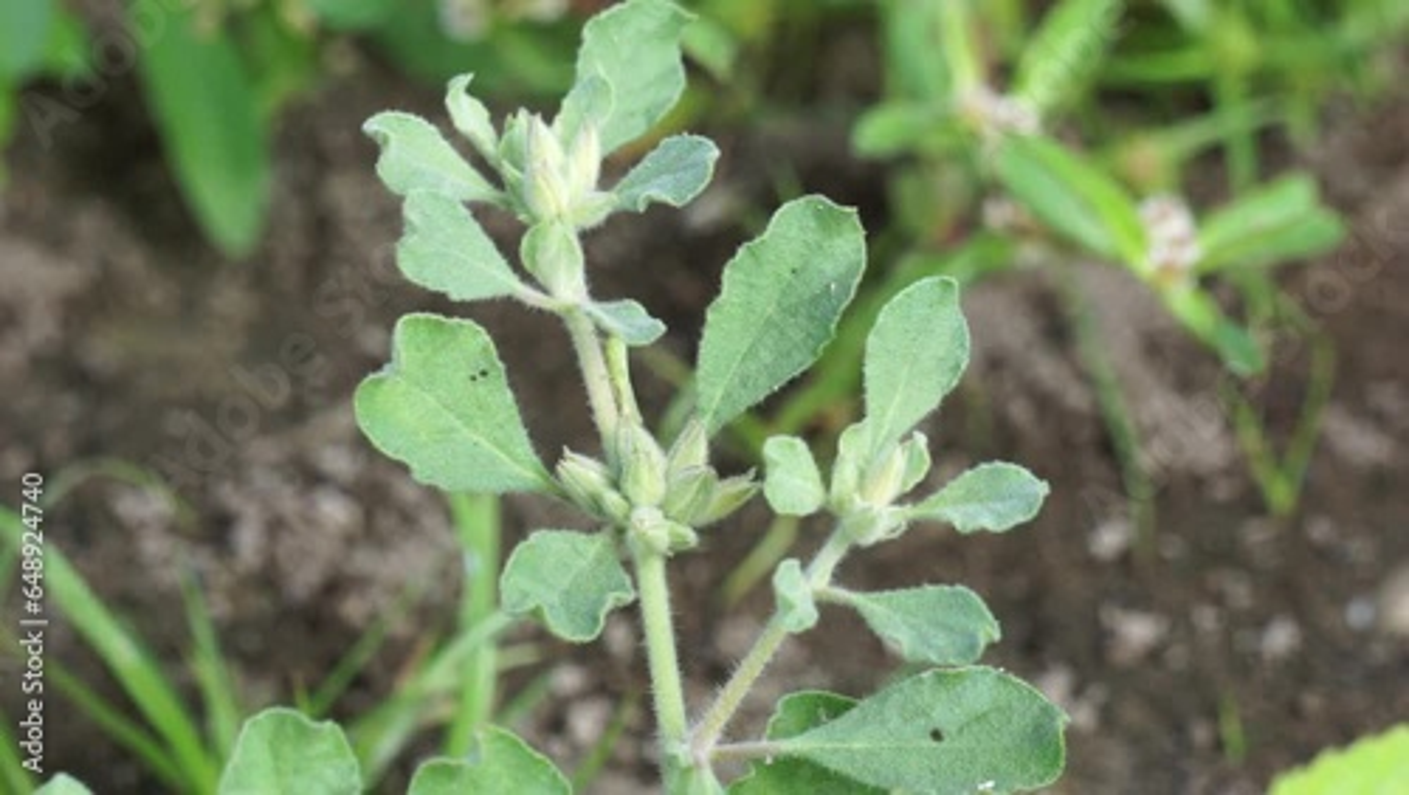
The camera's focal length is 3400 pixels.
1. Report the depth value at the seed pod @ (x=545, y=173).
29.0 centimeters.
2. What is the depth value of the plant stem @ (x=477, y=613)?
42.6 centimeters.
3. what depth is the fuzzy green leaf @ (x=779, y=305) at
29.8 centimeters.
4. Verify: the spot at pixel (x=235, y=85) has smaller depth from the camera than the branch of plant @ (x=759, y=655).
Nope.
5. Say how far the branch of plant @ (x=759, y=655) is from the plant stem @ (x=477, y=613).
13.7 centimeters.
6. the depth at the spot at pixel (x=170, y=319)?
54.1 centimeters.
